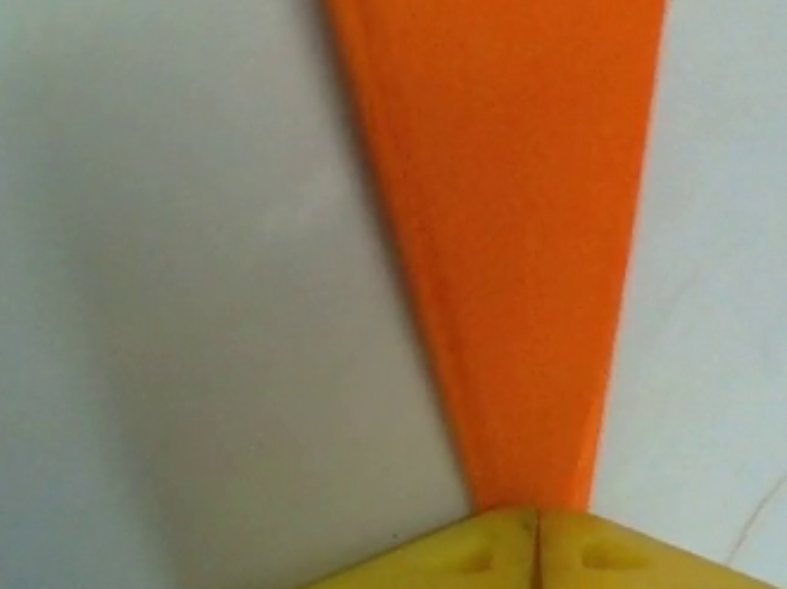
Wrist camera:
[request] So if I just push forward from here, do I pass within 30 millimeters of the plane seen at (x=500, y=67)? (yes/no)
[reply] no
